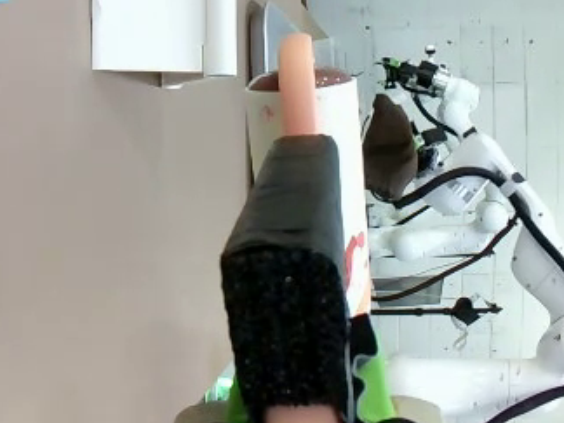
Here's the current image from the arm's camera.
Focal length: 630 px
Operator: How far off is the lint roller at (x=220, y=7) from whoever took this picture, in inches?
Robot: Roughly 18 in.
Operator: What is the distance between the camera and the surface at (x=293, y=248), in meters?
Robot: 0.09 m from the camera.
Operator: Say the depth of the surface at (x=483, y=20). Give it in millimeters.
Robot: I'd estimate 4046 mm.
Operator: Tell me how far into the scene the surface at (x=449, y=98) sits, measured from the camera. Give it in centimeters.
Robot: Looks like 222 cm.
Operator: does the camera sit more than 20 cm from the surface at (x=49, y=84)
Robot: yes
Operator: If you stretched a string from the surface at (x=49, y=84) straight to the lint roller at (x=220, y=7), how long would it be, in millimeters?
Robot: Just about 148 mm.
